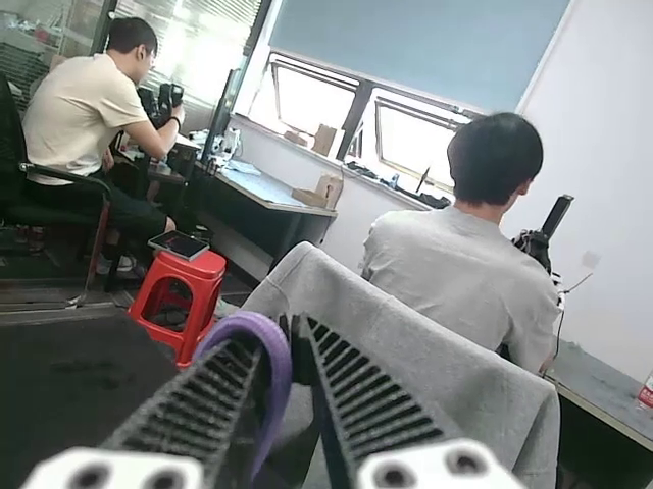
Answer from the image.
Q: What's the depth to the spot at pixel (37, 144)? Measure in m. A rough figure will do.
A: 1.5 metres.
Q: Would you say the spot at pixel (623, 340) sits under 1 metre away from the camera? Yes or no?
A: No.
Q: Can you tell how far the spot at pixel (41, 200) is from the camera? Measure in m. A rough figure will do.
A: 1.6 metres.
Q: Is the spot at pixel (312, 162) farther from the camera than the spot at pixel (114, 54)? Yes or no?
A: Yes.
Q: depth check: the spot at pixel (400, 123) vs the spot at pixel (372, 301), which is farther
A: The spot at pixel (400, 123).
